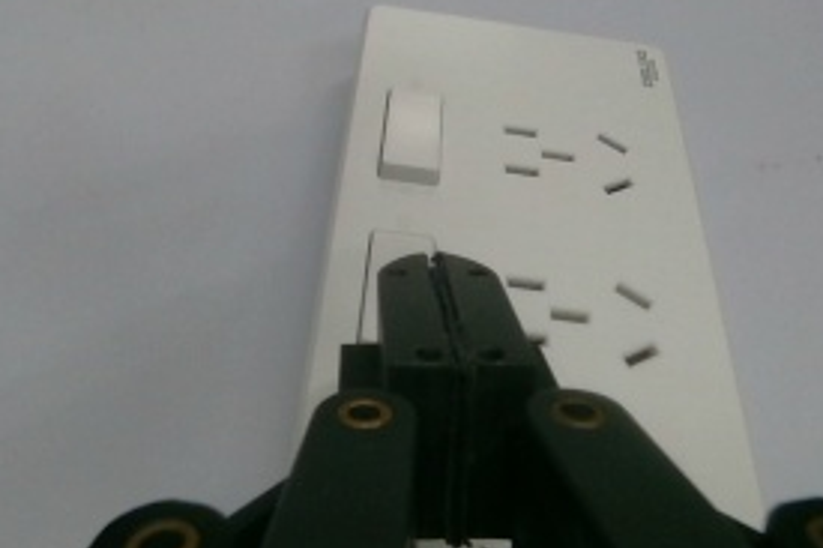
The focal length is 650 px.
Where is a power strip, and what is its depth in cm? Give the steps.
Pixel: (516, 169)
Edges: (332, 224), (713, 287)
Size in pixels = sqrt((713 - 332)^2 + (287 - 224)^2) = 386 px
Real size ≈ 8.4 cm
Distance from the camera = focal length * real size / size in pixels = 650 * 8.4 / 386 = 14.1 cm
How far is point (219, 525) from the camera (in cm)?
5.9
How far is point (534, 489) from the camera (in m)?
0.07
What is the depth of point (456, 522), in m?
0.08
